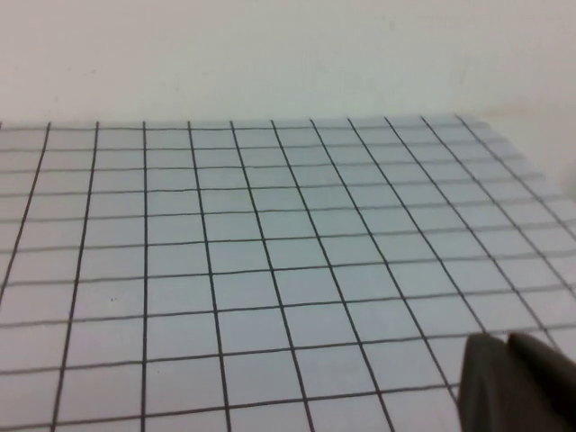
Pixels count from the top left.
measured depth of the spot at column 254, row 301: 40.8cm.
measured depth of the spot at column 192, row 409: 32.9cm.
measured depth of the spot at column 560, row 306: 43.5cm.
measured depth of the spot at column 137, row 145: 57.3cm.
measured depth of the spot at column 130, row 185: 51.3cm.
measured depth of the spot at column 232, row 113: 62.6cm.
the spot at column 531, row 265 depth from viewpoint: 47.4cm.
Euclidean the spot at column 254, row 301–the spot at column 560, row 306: 24.2cm.
